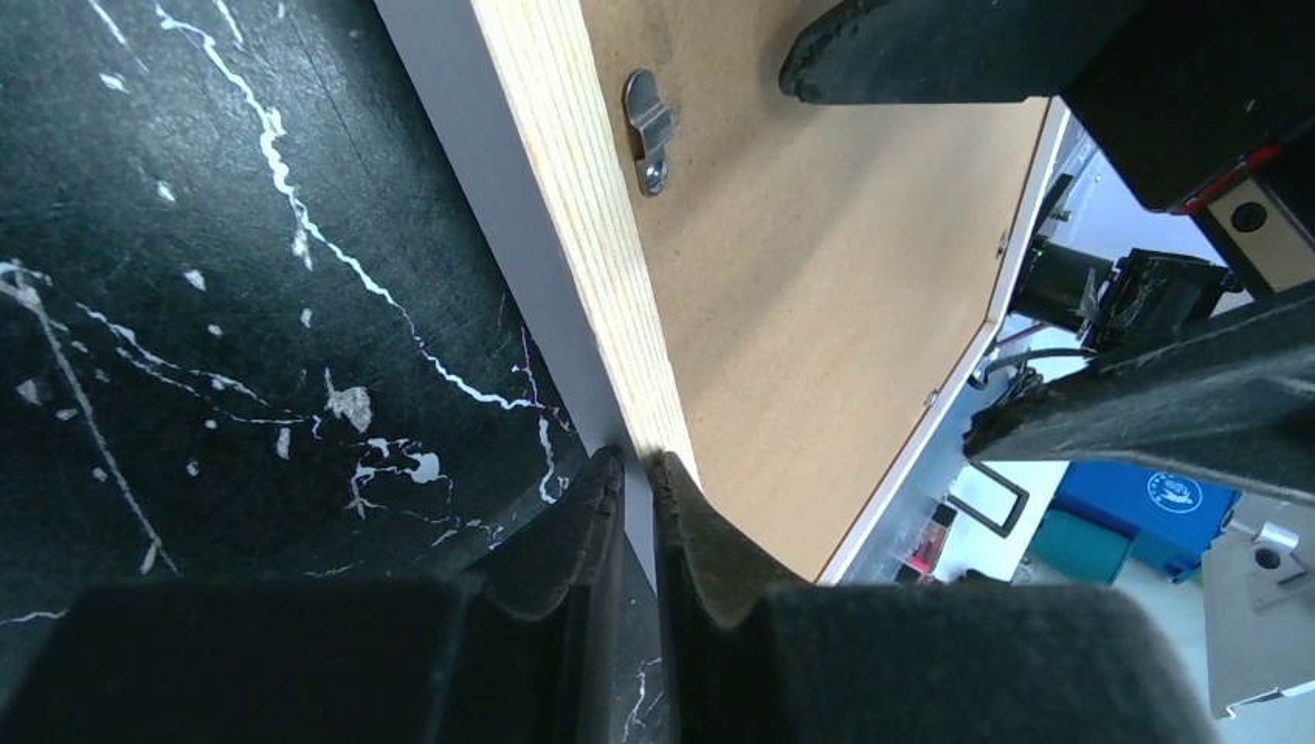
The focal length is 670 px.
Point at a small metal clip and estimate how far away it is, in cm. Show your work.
Position in the image: (645, 109)
Edge pixels: (640, 69), (663, 190)
Apparent size = sqrt((663 - 640)**2 + (190 - 69)**2) = 123 px
Physical size ~ 2.2 cm
Depth = focal length * physical size / apparent size = 670 * 2.2 / 123 = 12.0 cm
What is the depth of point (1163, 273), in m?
0.471
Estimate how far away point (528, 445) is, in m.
0.142
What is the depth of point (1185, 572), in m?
2.350
